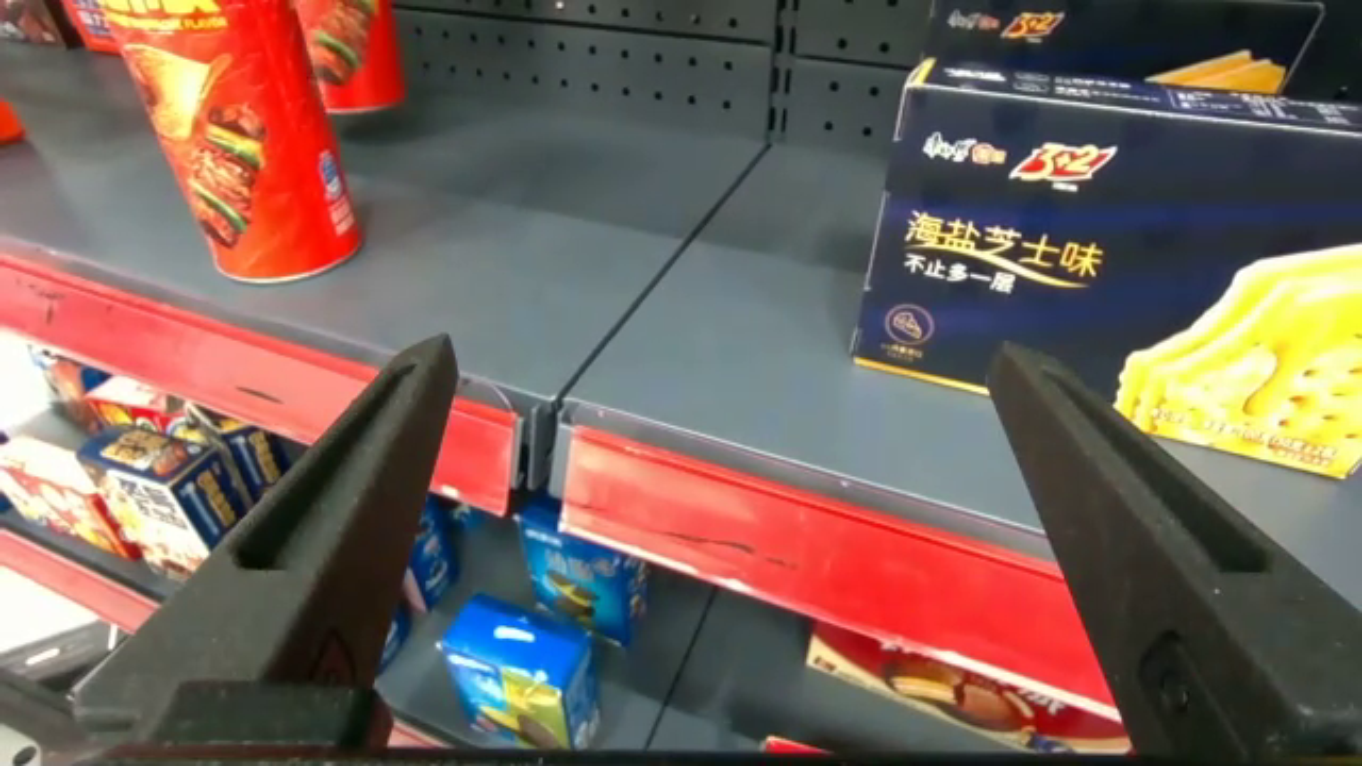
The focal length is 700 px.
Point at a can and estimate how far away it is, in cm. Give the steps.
Position in the image: (216, 52)
Edges: (167, 153), (318, 93)
Apparent size = √((318 - 167)² + (153 - 93)²) = 162 px
True size ≈ 6.7 cm
Depth = focal length · true size / apparent size = 700 · 6.7 / 162 = 29.0 cm
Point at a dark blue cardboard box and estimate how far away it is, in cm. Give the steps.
Position in the image: (518, 656)
Edges: (441, 651), (597, 702)
Apparent size = √((597 - 441)² + (702 - 651)²) = 164 px
True size ≈ 13.0 cm
Depth = focal length · true size / apparent size = 700 · 13.0 / 164 = 55.5 cm
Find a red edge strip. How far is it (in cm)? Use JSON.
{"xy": [916, 586], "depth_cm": 22.0}
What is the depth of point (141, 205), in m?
0.386
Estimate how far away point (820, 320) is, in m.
0.303
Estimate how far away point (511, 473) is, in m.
0.271
